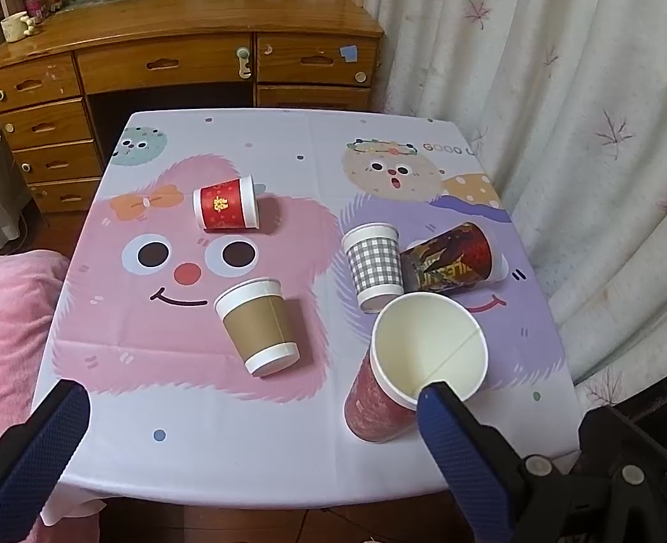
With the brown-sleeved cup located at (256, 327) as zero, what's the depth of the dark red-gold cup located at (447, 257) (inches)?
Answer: 3.4 inches
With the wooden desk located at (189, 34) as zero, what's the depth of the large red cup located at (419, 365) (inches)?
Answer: -22.0 inches
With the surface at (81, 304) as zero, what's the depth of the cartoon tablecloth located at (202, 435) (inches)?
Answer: -2.3 inches
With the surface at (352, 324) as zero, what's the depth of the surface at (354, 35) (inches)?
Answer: 19.5 inches
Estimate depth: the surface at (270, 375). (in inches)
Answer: 16.4 inches
